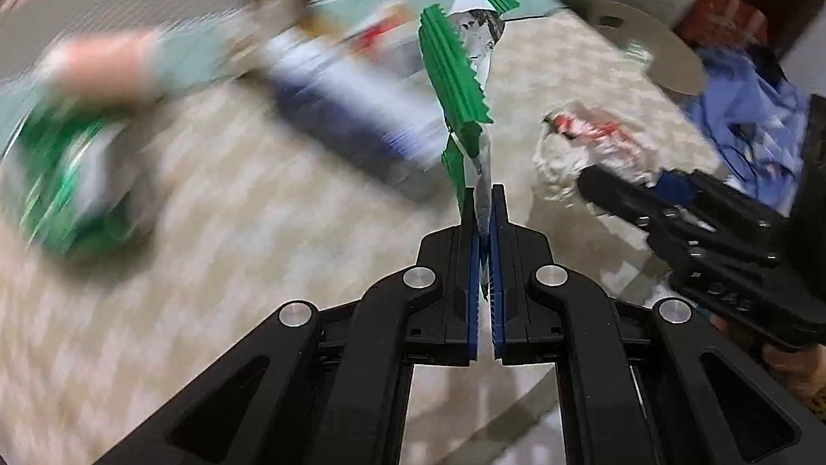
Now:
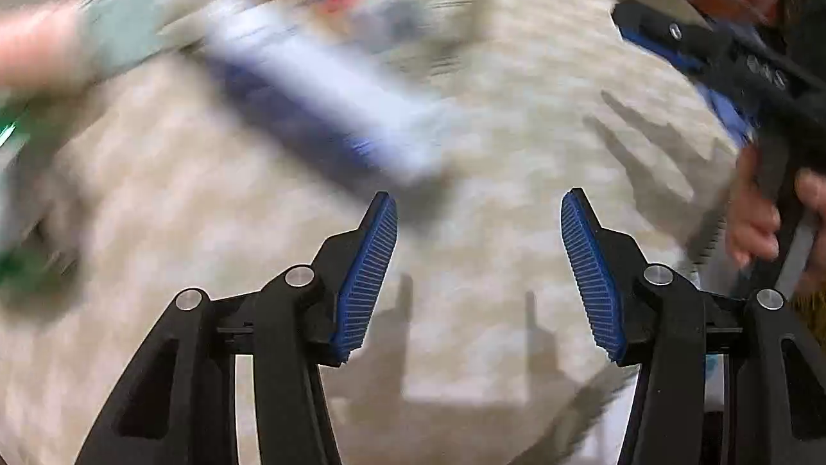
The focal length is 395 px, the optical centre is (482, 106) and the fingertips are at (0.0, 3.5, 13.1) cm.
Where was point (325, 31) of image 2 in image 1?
[362, 60]
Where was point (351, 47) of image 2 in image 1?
[382, 72]
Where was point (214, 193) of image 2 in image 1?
[273, 183]
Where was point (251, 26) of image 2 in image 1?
[305, 55]
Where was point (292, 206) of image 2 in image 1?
[336, 193]
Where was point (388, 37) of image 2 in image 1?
[407, 67]
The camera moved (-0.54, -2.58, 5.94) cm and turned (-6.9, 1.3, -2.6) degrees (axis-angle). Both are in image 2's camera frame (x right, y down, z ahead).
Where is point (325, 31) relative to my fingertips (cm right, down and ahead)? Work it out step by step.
Match in image 1: (362, 60)
Lens distortion: too large to triangulate
Depth by eye ≈ 17.1 cm
Right of the camera ≈ -7.3 cm
Down from the camera ≈ -3.5 cm
Offset = (right, down, depth) - fingertips = (-7.3, -3.5, 17.1) - (0.0, 3.5, 13.1) = (-7.3, -7.0, 4.0) cm
Is that point where the fingertips would close? no
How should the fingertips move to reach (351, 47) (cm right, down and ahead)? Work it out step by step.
Match in image 1: (382, 72)
Lens distortion: small
Corrected for the turn = (382, 72) rotated by (6.9, -1.3, 2.6) degrees = (373, 18)
Parallax in y = 18 - 47 = -29 px
Pixels from centre = 18 - 106 = -88 px
Depth = (focal length × move down - pixels from centre × move ahead) / parallax = (395 × (-2.58) - (-88) × 5.94) / (-29) = (-1019.1 - (-522.72)) / (-29) = -496.38 / (-29) = 17.1 cm
Right of the camera ≈ -6.0 cm
Down from the camera ≈ -2.7 cm
Offset = (right, down, depth) - fingertips = (-6.0, -2.7, 17.1) - (0.0, 3.5, 13.1) = (-6.0, -6.2, 4.0) cm
Is that point where the fingertips would close? no
